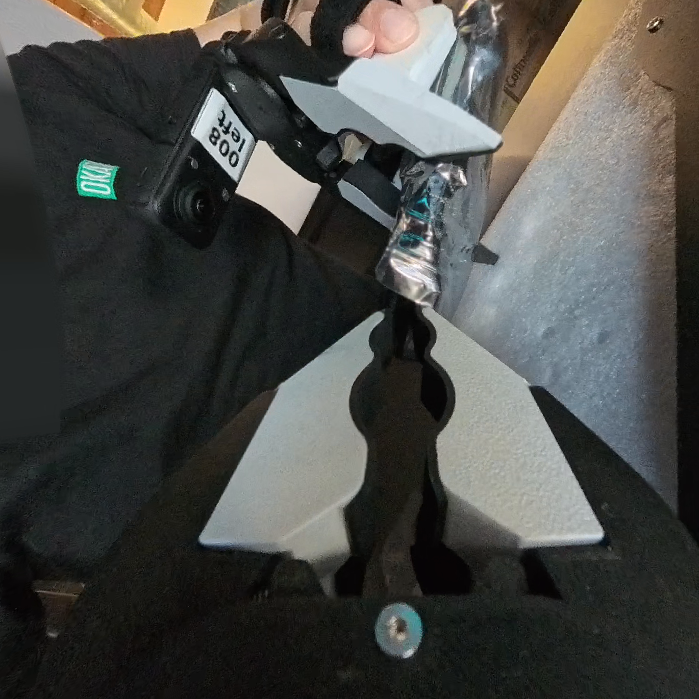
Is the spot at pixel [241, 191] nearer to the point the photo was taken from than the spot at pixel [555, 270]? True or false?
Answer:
False
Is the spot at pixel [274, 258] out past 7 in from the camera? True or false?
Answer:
True
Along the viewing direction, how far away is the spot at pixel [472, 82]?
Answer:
Around 6.3 in
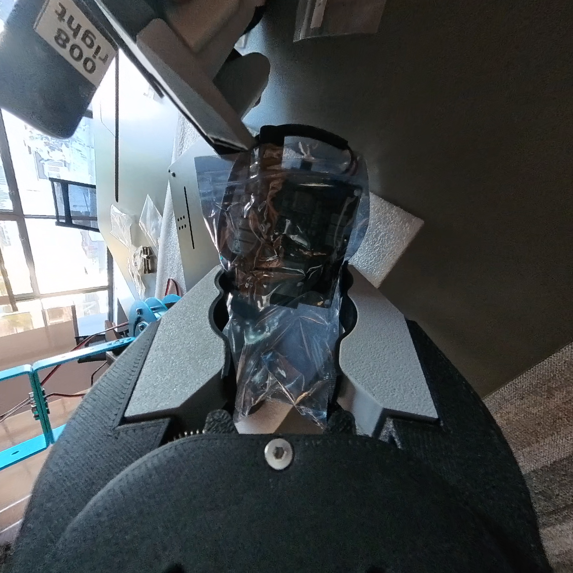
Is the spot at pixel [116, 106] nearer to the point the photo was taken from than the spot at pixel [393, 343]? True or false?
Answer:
False
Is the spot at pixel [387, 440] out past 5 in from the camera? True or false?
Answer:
False
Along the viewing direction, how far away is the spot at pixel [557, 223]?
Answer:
Around 3.6 in
